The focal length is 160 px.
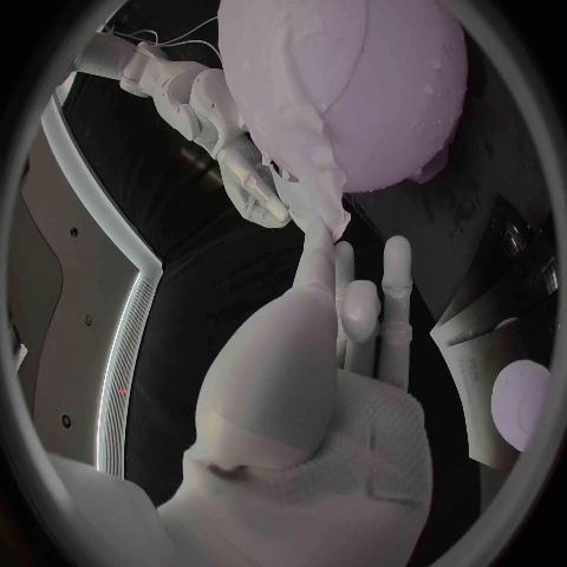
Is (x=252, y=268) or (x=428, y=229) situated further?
(x=252, y=268)

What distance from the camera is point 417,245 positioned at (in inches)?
7.04

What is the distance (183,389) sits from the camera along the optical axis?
602 mm

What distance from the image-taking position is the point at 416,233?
174 millimetres

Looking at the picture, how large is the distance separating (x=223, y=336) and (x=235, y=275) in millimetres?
253

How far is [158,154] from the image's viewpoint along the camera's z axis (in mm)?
735

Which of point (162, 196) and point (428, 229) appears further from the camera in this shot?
point (162, 196)

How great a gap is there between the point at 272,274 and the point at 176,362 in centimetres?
62.8

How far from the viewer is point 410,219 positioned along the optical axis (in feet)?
0.586

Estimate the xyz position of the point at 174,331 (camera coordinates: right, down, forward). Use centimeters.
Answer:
(-66.9, 21.9, 80.8)

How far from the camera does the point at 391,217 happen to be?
22.7cm

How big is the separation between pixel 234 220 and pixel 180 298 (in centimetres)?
55.8

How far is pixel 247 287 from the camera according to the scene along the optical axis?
712 millimetres

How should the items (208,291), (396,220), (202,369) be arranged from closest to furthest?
(396,220) → (202,369) → (208,291)

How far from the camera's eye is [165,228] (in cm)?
111.8

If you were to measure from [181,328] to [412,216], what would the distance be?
3.356 feet

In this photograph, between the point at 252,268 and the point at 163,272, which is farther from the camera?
the point at 163,272

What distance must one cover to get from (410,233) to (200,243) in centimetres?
126.2

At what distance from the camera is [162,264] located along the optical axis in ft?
4.201

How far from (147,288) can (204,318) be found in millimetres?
871

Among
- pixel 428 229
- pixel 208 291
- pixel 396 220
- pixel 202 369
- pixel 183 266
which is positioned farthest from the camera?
pixel 183 266

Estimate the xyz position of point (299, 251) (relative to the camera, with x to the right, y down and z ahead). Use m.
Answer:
(0.055, -0.119, 0.684)

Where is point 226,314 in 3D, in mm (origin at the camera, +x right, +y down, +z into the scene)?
(-273, 106, 695)
